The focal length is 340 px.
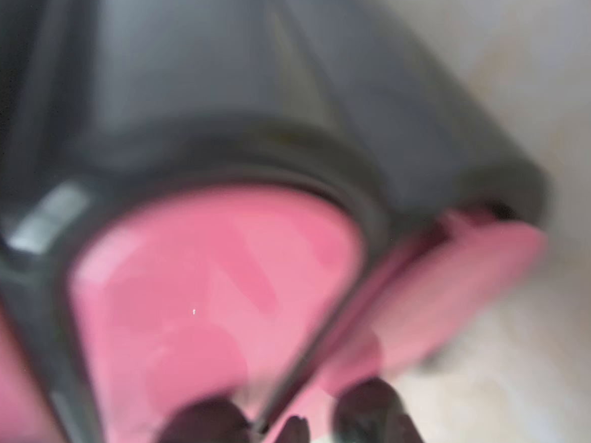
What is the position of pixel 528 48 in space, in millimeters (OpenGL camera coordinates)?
(73, 50, -95)

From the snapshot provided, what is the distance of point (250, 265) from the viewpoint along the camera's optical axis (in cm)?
6.4

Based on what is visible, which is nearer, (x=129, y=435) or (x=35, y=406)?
(x=35, y=406)

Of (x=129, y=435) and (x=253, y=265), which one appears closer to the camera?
(x=253, y=265)

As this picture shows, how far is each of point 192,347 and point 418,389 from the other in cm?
10.8

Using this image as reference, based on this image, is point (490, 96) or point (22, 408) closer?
point (22, 408)

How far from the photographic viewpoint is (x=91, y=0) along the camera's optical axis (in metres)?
0.070

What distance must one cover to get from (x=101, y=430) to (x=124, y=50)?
3.46 inches

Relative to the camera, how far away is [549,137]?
89 mm

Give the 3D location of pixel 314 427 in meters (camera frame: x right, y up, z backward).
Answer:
(0.009, -0.081, -0.143)

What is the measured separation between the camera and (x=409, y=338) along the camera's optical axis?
104 mm

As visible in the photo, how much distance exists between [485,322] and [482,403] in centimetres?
2.7

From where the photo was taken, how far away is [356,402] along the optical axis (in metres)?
0.111

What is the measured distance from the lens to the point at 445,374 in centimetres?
12.7

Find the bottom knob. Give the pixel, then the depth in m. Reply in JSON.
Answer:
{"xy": [362, 424], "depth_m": 0.107}

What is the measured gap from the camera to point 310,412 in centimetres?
12.8

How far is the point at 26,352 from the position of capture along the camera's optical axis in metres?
0.066

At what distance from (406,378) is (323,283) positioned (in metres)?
0.103
